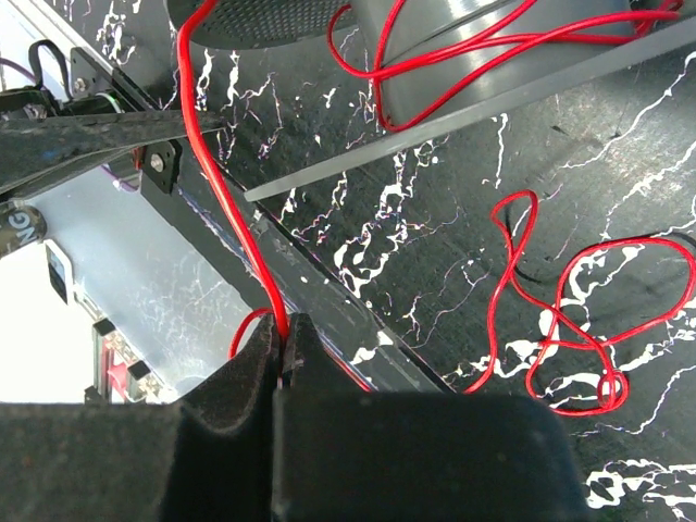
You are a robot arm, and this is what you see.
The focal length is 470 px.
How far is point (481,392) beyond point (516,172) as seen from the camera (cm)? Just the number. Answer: 8.4
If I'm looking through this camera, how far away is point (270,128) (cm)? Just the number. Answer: 38.9
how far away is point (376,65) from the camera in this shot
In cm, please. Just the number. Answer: 15.5
